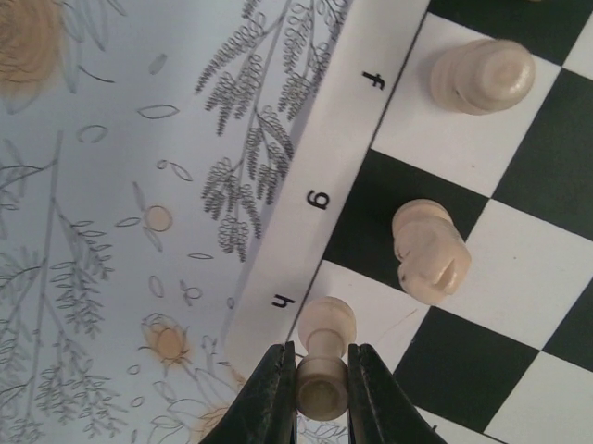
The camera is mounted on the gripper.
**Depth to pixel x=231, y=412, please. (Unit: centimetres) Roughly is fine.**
roughly 6 cm

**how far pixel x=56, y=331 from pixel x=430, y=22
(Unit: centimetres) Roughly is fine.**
roughly 17 cm

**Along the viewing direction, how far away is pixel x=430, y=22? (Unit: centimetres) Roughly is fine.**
roughly 10 cm

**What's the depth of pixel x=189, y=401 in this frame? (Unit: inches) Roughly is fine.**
roughly 6 in

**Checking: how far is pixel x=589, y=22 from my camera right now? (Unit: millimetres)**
roughly 94 mm

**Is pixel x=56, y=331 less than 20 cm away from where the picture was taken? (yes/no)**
yes

